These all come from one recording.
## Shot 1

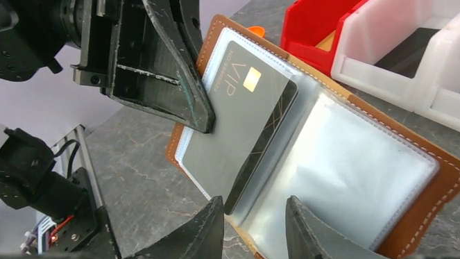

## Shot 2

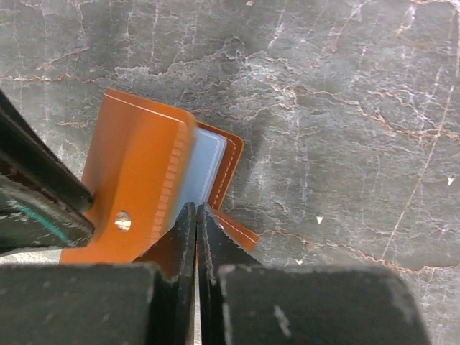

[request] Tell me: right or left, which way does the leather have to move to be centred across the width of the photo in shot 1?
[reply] left
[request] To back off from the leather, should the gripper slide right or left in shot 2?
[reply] right
